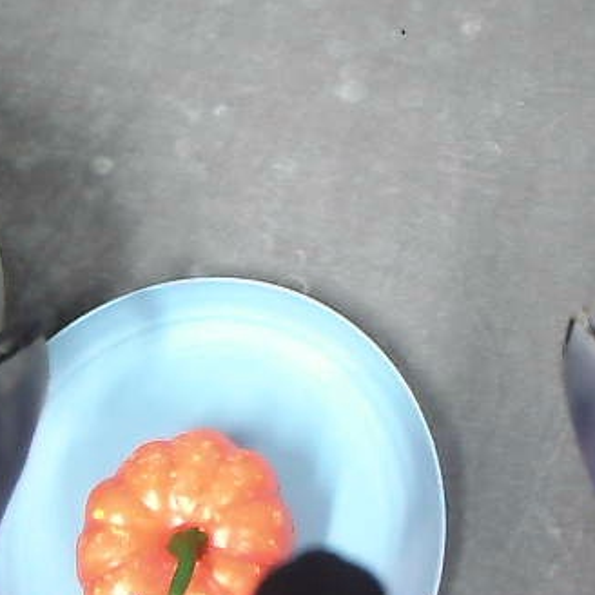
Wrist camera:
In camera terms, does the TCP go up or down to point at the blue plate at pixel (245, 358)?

down

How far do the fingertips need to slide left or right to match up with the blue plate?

left by 2.8 cm

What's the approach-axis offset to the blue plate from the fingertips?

~20.7 cm

